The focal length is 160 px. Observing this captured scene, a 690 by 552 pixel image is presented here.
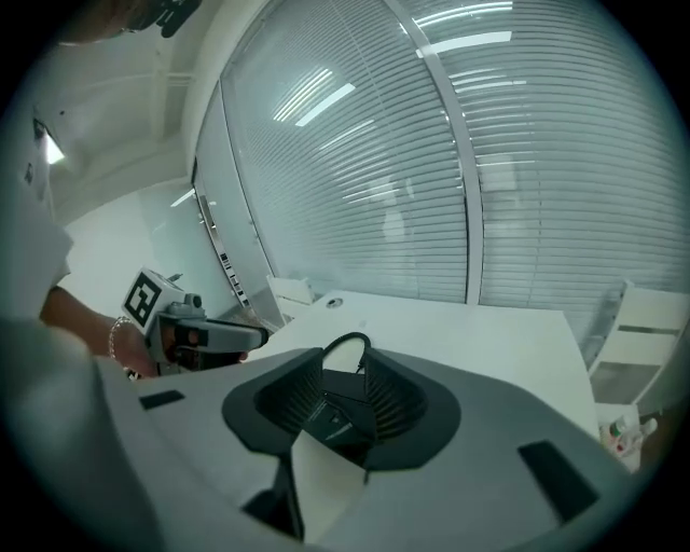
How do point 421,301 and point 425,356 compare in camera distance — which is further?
point 421,301

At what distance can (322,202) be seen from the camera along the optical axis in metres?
0.583

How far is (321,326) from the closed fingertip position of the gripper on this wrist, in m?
0.413

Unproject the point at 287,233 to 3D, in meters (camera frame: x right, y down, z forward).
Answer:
(-0.299, -0.202, 0.796)

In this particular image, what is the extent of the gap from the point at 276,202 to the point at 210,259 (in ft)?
8.101

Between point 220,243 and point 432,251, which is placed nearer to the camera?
point 432,251

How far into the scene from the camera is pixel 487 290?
36.7cm

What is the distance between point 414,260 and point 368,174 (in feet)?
0.976

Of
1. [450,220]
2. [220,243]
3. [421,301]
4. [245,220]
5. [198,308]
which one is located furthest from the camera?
[220,243]

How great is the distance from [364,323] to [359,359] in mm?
126

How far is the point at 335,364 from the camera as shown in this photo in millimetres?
345

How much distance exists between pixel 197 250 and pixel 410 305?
10.207 ft

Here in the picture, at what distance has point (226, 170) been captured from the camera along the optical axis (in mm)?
913

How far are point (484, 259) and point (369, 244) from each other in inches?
13.81

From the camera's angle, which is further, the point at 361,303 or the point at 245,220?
the point at 245,220

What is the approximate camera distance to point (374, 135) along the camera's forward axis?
1.224 ft

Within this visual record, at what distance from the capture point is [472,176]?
10.54 inches

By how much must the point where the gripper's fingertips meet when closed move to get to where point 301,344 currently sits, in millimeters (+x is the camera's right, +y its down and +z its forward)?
(-120, 153, 331)

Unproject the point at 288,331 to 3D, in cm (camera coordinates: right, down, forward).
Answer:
(-19.1, 19.6, 50.9)

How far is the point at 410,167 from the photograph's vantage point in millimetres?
368

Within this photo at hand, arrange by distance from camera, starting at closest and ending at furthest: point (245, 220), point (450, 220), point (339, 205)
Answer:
point (450, 220)
point (339, 205)
point (245, 220)

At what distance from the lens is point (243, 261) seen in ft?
4.495

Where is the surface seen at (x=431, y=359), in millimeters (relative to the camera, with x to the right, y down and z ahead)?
(179, 181, 293)

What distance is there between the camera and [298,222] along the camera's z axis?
0.712m

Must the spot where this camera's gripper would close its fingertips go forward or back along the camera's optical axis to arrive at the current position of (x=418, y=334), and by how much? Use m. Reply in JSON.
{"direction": "forward", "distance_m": 0.260}

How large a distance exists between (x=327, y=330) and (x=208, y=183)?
6.317ft

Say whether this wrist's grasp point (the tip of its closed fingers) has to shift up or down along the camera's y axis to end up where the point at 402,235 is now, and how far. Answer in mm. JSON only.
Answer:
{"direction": "up", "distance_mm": 165}
